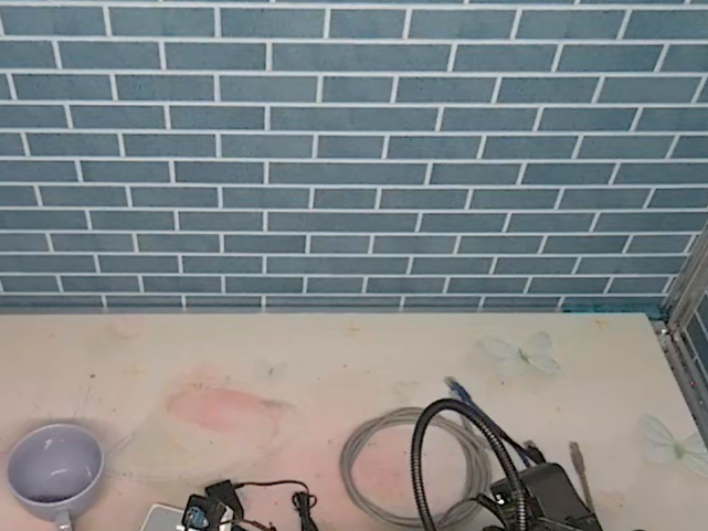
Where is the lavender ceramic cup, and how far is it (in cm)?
(53, 468), 102.8 cm
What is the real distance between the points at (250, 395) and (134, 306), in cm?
26.5
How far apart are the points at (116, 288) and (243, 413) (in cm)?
30.3
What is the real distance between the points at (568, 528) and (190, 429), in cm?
56.0
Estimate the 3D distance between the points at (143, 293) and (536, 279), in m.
0.60
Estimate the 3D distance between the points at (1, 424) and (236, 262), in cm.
40.8
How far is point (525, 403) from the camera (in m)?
1.15
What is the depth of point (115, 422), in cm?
111.4
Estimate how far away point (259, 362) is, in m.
1.18
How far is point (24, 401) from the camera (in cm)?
113.4
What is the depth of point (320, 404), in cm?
114.1
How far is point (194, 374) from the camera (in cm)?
116.7
